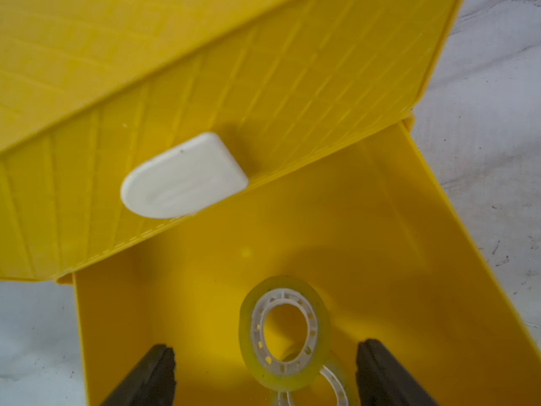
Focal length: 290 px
Is the matt yellow plastic drawer at (45, 60) leftwards compared to the claw?
Answer:
yes
wrist cam: the matt yellow plastic drawer at (45, 60) above or below the jaws' center line, how far
Answer:
3.3 inches up
to reach the yellow-green tape roll at (283, 376) the gripper should move how much each direction in its frame
Answer:
0.4 inches right, 1.9 inches down and 1.0 inches forward
Along the viewing direction, how far away is the matt yellow plastic drawer at (45, 60)?
Answer:
around 3.2 inches
